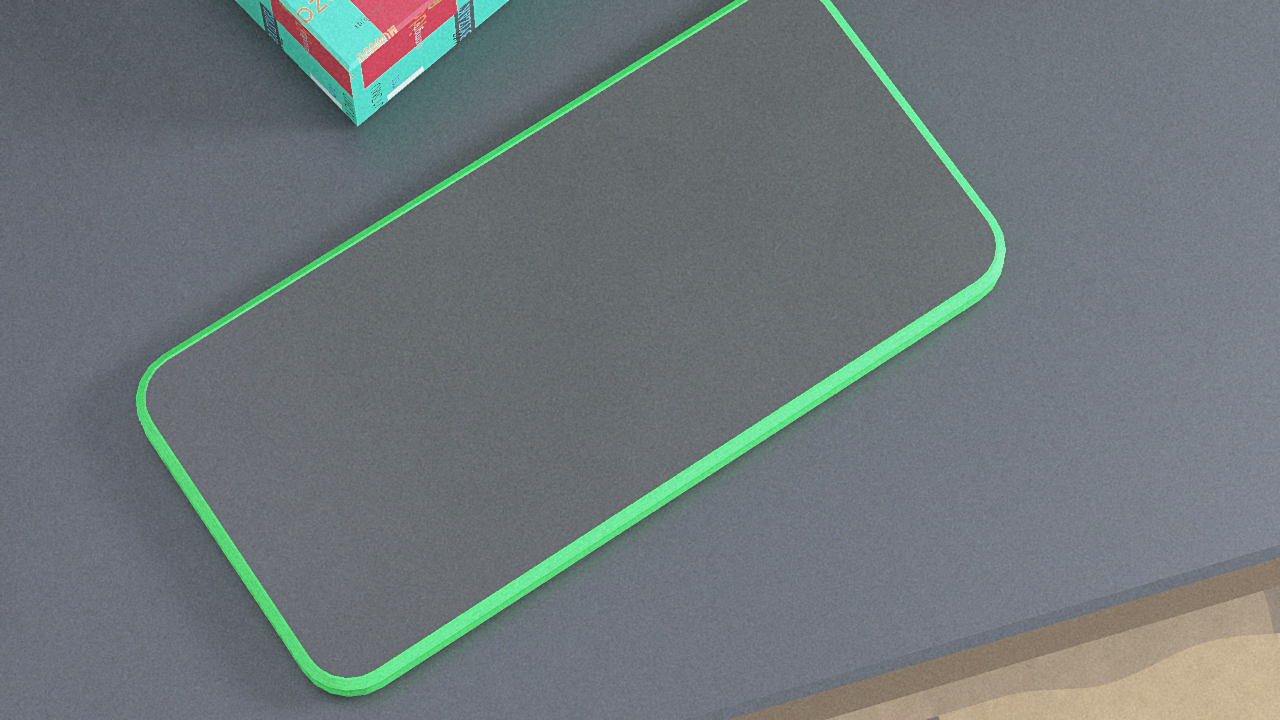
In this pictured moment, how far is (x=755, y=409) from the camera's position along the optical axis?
27.54 inches

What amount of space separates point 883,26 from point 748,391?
8.6cm

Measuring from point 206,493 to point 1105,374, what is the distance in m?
0.176

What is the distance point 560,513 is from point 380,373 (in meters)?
0.045

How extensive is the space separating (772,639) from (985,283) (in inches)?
3.21

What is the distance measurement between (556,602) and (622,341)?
0.171 ft

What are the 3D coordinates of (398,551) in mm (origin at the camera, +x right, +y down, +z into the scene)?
(-46, 36, 689)

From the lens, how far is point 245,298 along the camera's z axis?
28.11 inches

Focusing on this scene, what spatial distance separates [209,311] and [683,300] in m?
0.093

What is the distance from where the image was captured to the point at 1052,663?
1.516m

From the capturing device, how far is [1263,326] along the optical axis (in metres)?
0.715

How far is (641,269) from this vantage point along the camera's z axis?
70.8 cm

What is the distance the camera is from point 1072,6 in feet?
2.416

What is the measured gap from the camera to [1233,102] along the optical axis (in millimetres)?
730

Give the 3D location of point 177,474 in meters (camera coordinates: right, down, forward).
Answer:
(-0.088, 0.022, 0.695)

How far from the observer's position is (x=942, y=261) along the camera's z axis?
710mm

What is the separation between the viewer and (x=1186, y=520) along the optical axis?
702 millimetres

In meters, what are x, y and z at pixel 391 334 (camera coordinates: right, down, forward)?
(-0.048, -0.005, 0.703)
